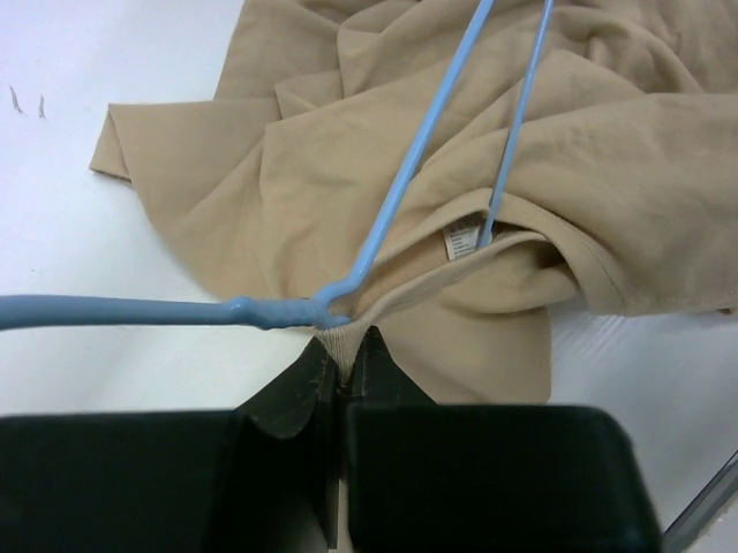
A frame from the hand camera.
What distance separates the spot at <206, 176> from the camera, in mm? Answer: 264
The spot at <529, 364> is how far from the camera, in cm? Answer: 26.4
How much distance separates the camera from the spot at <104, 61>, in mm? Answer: 279
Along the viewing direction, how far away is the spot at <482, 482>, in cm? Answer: 3.1
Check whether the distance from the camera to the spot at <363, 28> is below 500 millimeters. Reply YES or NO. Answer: YES.
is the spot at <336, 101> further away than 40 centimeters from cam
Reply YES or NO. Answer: NO.
